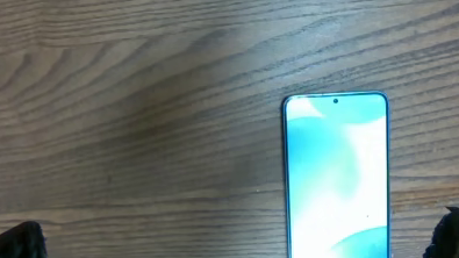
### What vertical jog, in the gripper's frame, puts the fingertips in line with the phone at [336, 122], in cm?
Move the gripper 5.6 cm down.

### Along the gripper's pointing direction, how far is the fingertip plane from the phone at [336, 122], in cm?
Around 17.0 cm to go.

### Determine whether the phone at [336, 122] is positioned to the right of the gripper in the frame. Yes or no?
yes

